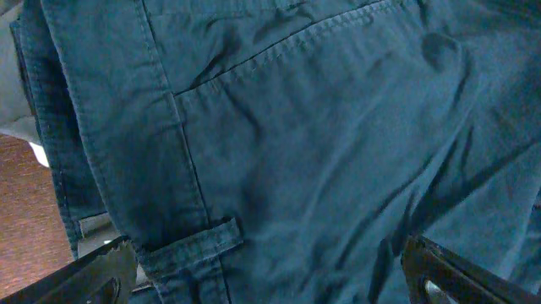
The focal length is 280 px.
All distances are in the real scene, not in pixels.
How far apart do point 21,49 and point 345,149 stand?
0.596 feet

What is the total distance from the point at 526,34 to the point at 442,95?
108 millimetres

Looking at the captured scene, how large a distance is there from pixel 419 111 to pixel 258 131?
123mm

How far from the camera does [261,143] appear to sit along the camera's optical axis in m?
0.166

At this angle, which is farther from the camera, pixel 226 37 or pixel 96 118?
pixel 226 37

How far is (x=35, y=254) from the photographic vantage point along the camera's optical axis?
155mm

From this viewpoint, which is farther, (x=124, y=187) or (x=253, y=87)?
(x=253, y=87)

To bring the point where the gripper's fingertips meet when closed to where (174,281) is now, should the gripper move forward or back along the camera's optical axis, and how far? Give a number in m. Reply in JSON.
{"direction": "forward", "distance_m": 0.039}

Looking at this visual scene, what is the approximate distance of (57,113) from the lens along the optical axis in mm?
134

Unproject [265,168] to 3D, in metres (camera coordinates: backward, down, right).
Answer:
(-0.164, 0.009, -0.004)

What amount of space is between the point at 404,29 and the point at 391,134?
88mm

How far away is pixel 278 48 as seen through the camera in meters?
0.178

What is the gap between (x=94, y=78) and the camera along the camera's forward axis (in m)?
0.135

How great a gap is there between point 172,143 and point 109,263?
7.9 cm

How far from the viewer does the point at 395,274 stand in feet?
0.576

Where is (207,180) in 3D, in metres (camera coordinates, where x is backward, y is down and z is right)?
(-0.154, 0.016, -0.036)

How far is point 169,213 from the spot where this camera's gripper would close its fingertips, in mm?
70

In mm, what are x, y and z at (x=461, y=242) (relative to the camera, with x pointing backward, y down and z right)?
(-191, 64, 134)

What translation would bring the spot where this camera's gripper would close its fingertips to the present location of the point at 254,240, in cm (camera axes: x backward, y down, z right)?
(-6.0, 1.6, -0.9)

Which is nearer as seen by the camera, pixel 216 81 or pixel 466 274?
pixel 466 274

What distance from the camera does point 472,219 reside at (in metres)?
0.195

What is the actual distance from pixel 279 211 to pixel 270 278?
0.038 m

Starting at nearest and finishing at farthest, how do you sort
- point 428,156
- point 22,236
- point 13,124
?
point 13,124, point 22,236, point 428,156

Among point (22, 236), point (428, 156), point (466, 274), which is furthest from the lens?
point (428, 156)

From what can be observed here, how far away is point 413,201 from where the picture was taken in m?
0.189

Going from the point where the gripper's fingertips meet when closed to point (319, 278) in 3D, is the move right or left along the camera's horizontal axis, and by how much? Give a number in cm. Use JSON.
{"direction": "right", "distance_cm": 3.1}

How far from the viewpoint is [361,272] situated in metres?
0.174
